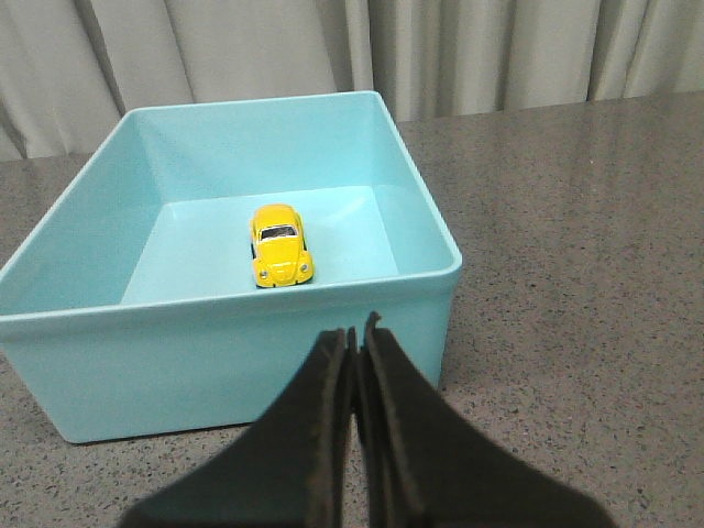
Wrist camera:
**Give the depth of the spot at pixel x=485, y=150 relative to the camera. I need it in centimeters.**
about 64.8cm

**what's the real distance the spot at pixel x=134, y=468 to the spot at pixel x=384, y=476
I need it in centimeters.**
about 26.6cm

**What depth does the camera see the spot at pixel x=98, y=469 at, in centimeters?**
about 30.0cm

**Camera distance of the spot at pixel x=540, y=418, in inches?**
about 12.2in

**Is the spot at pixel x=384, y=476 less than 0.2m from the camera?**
yep

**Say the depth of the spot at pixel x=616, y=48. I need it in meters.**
about 0.742m

